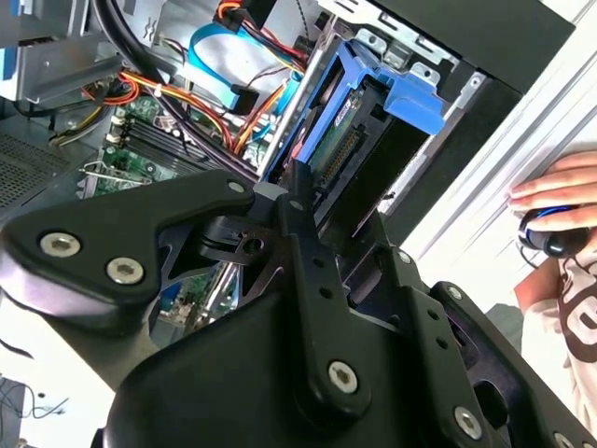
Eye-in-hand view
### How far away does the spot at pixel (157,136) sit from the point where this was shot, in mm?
370 mm

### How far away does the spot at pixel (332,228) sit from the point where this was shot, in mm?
136 mm

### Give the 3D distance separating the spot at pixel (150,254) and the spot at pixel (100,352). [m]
0.020 m

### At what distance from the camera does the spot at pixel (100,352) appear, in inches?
2.5 in

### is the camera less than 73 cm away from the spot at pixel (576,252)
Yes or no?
yes

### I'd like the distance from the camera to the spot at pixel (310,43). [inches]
12.2 in

